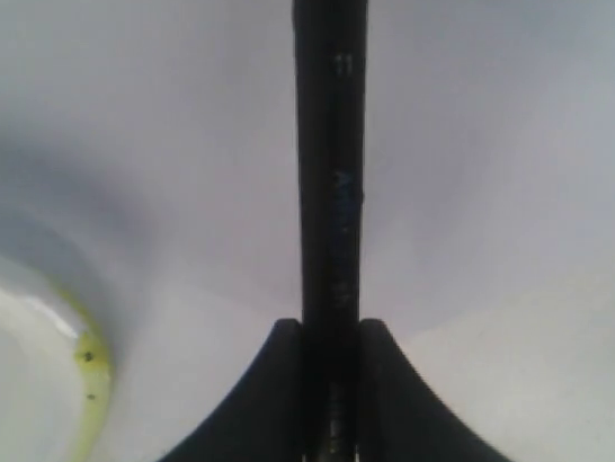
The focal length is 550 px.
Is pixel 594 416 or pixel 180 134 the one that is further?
pixel 594 416

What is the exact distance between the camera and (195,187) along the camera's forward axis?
0.117 meters

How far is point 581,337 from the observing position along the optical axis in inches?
5.92

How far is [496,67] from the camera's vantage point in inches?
4.68

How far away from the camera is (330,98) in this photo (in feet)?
0.272

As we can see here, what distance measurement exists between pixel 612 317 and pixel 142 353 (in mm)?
122

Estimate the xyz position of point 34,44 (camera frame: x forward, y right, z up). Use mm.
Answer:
(102, -50, 34)

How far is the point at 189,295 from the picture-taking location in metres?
0.126

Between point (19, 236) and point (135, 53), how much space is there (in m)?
0.044

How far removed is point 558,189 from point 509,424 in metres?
0.069

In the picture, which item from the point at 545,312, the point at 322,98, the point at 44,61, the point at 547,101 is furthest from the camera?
the point at 545,312

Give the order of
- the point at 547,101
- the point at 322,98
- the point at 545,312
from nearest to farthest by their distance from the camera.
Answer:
the point at 322,98 → the point at 547,101 → the point at 545,312

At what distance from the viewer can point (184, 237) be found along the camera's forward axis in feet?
0.396

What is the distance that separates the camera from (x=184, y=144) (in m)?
0.113

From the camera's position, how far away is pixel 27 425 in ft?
0.412

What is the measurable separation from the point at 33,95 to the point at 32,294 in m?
0.038

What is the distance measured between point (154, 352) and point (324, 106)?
0.248 feet

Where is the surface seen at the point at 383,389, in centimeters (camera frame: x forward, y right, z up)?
(8.9, 1.2, -2.5)

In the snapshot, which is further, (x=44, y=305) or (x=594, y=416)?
(x=594, y=416)

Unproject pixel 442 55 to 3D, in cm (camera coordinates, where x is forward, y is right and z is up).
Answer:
(11.6, 2.8, 3.7)

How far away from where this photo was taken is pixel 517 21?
116 millimetres

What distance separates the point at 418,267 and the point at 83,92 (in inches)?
3.24

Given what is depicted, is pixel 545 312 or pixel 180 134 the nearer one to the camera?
pixel 180 134
